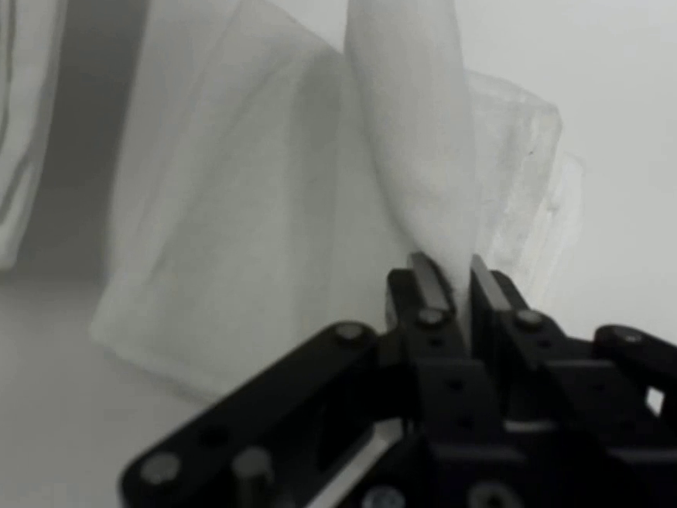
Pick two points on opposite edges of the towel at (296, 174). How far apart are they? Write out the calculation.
Actual span: about 18.3 cm
Endpoints: (140, 225), (536, 97)
Span in pixels = sqrt((536 - 140)^2 + (225 - 97)^2) = 416 px
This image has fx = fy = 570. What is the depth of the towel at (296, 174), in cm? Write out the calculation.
Distance from the camera = focal length * actual span / span in pixels = 570 * 18.3 / 416 = 25.1 cm
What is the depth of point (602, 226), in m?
0.298
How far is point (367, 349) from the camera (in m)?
0.115
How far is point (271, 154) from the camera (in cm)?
23.2
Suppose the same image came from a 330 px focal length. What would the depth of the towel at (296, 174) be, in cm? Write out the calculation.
Distance from the camera = focal length * actual span / span in pixels = 330 * 18.3 / 416 = 14.5 cm
